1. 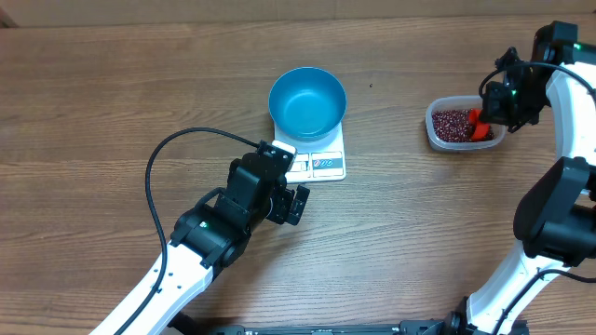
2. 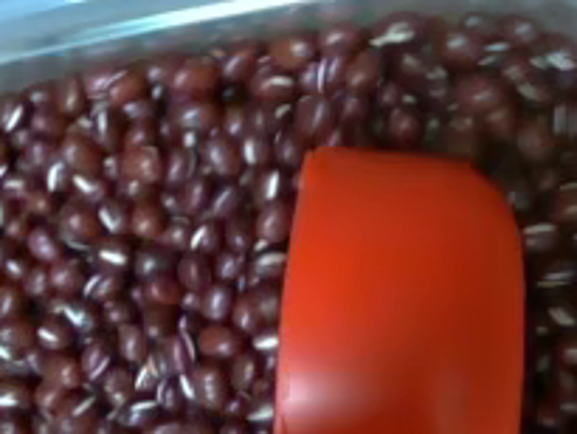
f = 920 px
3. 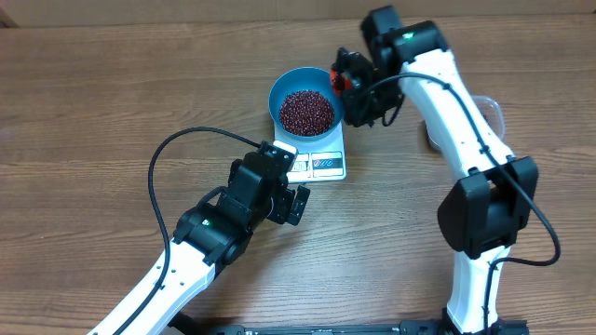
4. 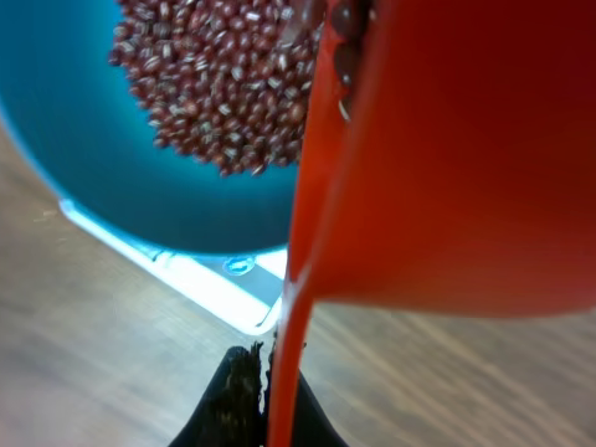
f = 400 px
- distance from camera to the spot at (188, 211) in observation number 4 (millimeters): 158
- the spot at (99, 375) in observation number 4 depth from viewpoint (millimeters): 287
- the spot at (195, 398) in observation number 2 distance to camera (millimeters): 156
